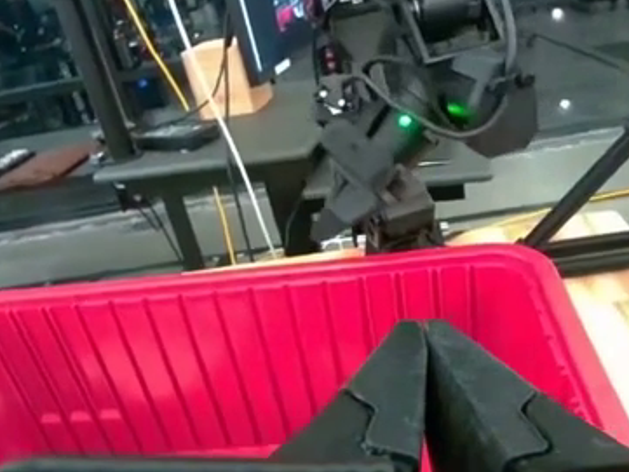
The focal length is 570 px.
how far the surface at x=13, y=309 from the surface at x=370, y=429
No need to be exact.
Approx. 551 millimeters.
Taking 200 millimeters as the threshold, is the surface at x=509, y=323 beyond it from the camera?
Yes.
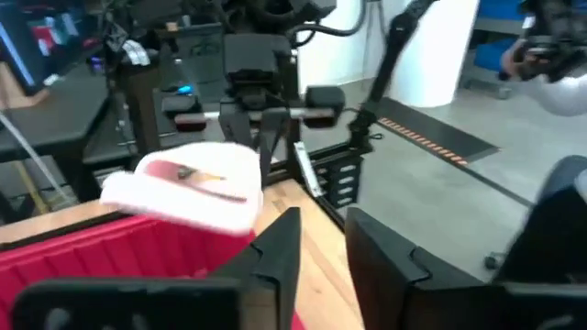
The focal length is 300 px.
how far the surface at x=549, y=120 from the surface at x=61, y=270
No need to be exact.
Approx. 3685 millimeters.
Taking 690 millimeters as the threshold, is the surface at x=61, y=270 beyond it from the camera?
No.
